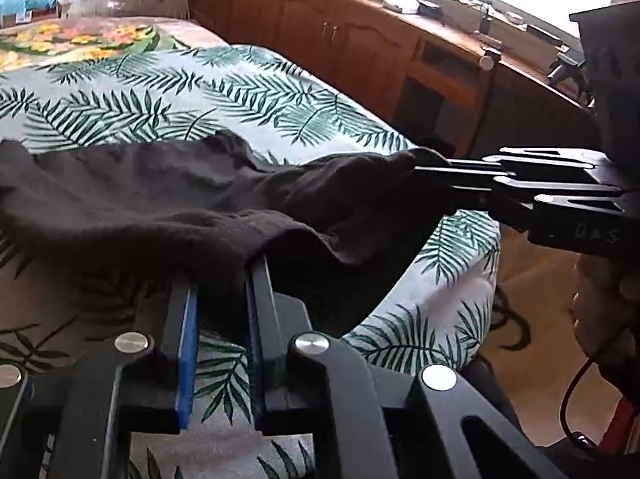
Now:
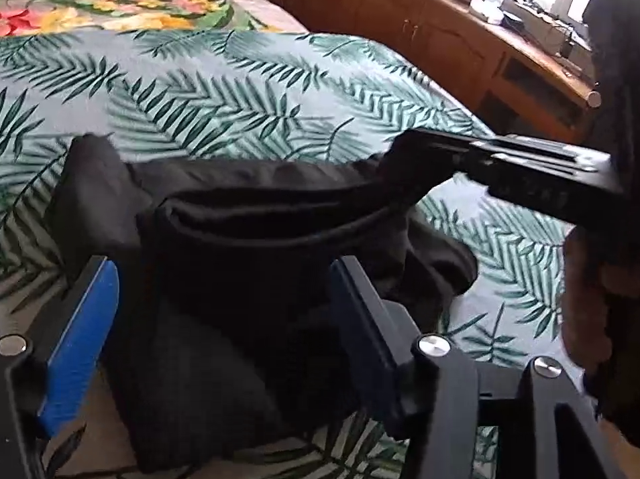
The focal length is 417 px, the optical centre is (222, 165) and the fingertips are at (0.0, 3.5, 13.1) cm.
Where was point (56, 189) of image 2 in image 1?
out of view
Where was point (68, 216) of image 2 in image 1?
out of view
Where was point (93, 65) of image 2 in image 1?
[15, 95]
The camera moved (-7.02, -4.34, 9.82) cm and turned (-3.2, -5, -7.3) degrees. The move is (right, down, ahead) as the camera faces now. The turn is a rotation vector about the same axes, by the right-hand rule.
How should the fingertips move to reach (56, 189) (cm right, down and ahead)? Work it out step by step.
Match in image 1: out of view, so can't triangulate
Estimated depth ≈ 19.6 cm
Right of the camera ≈ -8.3 cm
Down from the camera ≈ 1.2 cm
From the fingertips = (right, down, depth) - fingertips = (-8.3, 1.2, 19.6) - (0.0, 3.5, 13.1) = (-8.3, -2.3, 6.5) cm
Would the fingertips close on that exact spot? no
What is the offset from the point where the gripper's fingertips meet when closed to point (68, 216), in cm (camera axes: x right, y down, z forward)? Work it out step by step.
Match in image 1: out of view, so can't triangulate
Estimated depth ≈ 17.7 cm
Right of the camera ≈ -6.9 cm
Down from the camera ≈ 2.3 cm
From the fingertips = (right, down, depth) - fingertips = (-6.9, 2.3, 17.7) - (0.0, 3.5, 13.1) = (-6.9, -1.2, 4.6) cm
Would the fingertips close on that exact spot? no
